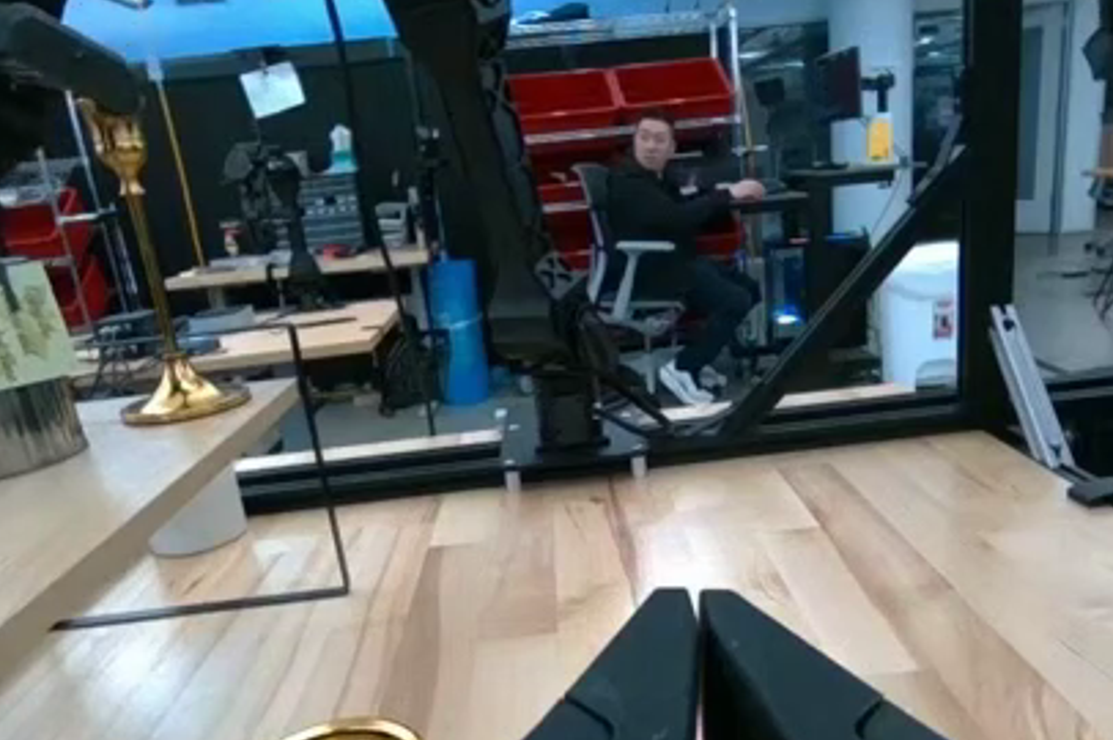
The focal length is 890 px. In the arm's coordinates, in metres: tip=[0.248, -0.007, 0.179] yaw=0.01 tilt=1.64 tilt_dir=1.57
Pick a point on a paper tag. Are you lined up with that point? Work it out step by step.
Paper tag: pixel (20, 338)
Going straight down, the gripper lands: below the image
Gap right in the image ≈ -0.273 m
Gap up in the image ≈ 0.292 m
Image right, in the arm's axes = (cos(yaw), sin(yaw)) = (cos(0.01), sin(0.01)) = (1.000, 0.010)
Image up, in the arm's axes = (-sin(yaw), cos(yaw)) = (-0.010, 1.000)
Move = gap right * image right + gap up * image up = -0.273 * (1.000, 0.010) + 0.292 * (-0.010, 1.000) = (-0.276, 0.289) m
Target = tip + move = (0.248, -0.007) + (-0.276, 0.289) = (-0.028, 0.282) m
Distance to move = sqrt((-0.276)^2 + 0.289^2) = 0.400 m
Lined up (within 0.02 m)? 0.400 >= 0.02, so no
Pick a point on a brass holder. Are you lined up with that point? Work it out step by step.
Brass holder: pixel (185, 401)
Going straight down, the gripper lands: below the image
Gap right in the image ≈ -0.244 m
Gap up in the image ≈ 0.366 m
Image right, in the arm's axes = (cos(yaw), sin(yaw)) = (cos(0.01), sin(0.01)) = (1.000, 0.010)
Image up, in the arm's axes = (-sin(yaw), cos(yaw)) = (-0.010, 1.000)
Move = gap right * image right + gap up * image up = -0.244 * (1.000, 0.010) + 0.366 * (-0.010, 1.000) = (-0.248, 0.364) m
Target = tip + move = (0.248, -0.007) + (-0.248, 0.364) = (0.000, 0.357) m
Distance to move = sqrt((-0.248)^2 + 0.364^2) = 0.440 m
Lined up (within 0.02 m)? 0.440 >= 0.02, so no
